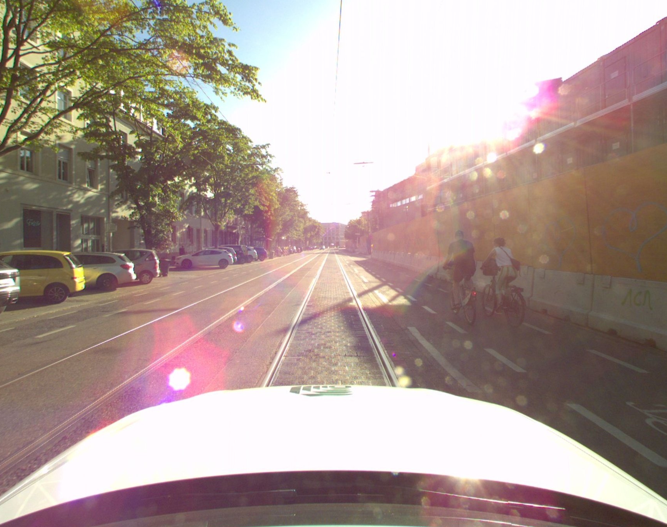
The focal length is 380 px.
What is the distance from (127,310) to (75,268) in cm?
362

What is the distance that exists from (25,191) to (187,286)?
375 inches

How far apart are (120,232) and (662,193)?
95.4ft

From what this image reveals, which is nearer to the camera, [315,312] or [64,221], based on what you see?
[315,312]

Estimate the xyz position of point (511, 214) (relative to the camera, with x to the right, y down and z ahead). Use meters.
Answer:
(4.76, -1.34, 10.36)

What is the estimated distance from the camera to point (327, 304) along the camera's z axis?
9.87 m

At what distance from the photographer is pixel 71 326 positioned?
775 cm

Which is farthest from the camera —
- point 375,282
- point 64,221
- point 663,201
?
point 64,221

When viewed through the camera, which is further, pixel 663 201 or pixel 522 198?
pixel 522 198

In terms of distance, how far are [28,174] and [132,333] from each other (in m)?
16.1

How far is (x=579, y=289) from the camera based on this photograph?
25.5 ft

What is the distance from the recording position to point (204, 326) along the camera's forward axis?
7.12 m

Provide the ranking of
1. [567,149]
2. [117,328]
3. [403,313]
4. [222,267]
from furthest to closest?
[222,267]
[567,149]
[403,313]
[117,328]

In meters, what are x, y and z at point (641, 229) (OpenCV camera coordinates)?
(4.88, -0.55, 6.25)

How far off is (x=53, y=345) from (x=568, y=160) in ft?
65.0

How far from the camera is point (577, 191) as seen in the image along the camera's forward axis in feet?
25.0

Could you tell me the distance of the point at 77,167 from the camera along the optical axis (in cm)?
2039

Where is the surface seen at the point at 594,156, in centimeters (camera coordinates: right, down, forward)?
(1073, -441, 1591)

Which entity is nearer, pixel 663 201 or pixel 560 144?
pixel 663 201

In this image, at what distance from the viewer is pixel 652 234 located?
6042mm

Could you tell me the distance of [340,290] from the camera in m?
12.8

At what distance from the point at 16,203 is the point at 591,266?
70.6 ft

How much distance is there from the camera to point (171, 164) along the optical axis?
22.8 metres
